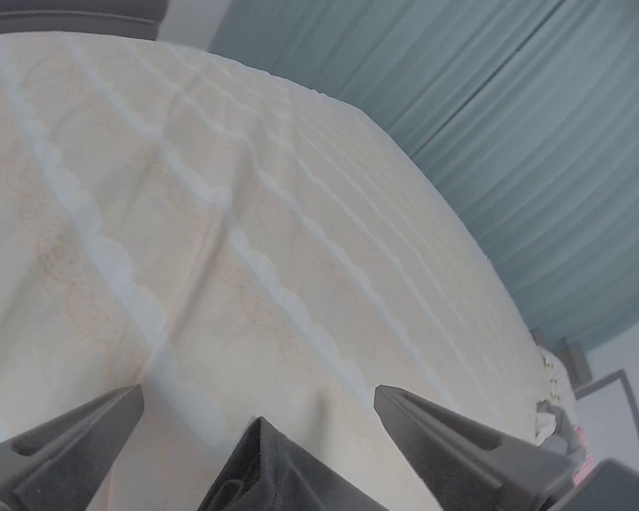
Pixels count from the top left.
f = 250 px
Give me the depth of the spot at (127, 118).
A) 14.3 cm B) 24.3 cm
A
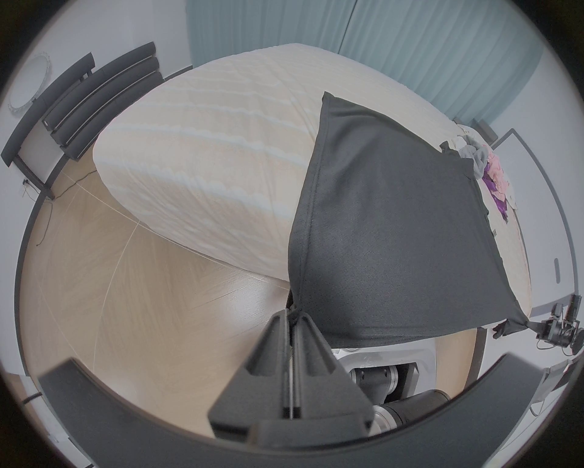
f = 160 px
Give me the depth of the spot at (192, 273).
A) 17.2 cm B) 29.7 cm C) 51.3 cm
C
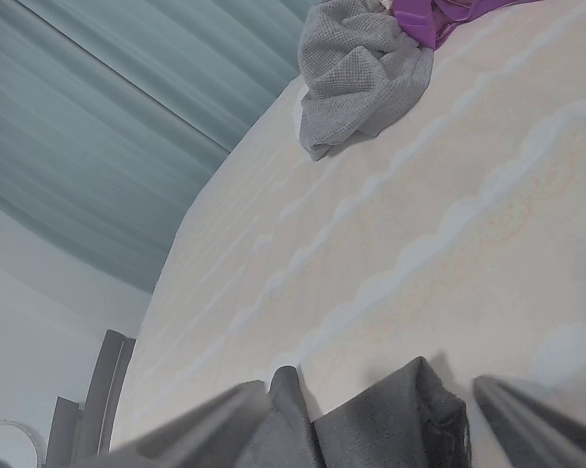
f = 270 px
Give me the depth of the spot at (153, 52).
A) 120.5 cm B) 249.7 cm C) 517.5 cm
A
